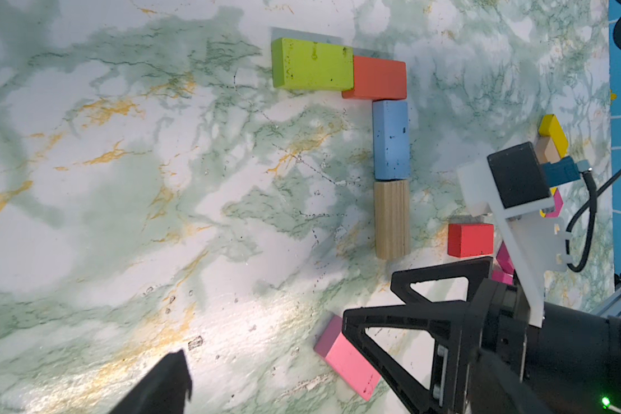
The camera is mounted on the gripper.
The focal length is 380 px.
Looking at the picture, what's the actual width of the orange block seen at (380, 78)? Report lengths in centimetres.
3.1 cm
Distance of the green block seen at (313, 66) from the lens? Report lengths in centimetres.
25.9 cm
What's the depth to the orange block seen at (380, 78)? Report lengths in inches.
11.8 in
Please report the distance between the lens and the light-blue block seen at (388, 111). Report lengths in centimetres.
30.5 cm
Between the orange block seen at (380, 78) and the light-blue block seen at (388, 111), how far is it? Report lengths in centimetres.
2.6 cm
